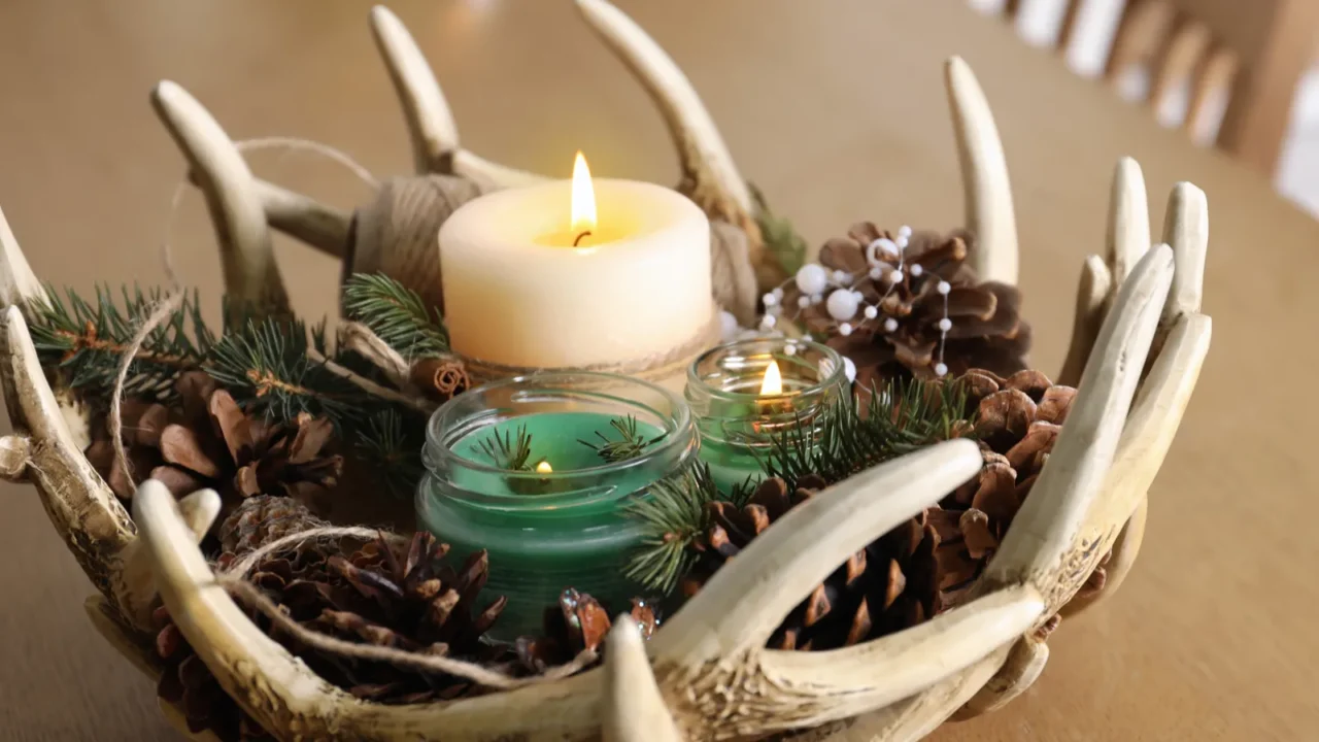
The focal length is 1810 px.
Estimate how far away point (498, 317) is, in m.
0.544
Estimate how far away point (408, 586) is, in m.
0.432
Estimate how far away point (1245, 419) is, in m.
0.722
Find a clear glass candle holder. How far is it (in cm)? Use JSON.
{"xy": [556, 499], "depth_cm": 45.7}
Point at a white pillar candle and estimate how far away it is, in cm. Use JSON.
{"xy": [577, 282], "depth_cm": 53.4}
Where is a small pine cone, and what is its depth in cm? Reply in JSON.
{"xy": [917, 306], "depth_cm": 57.4}
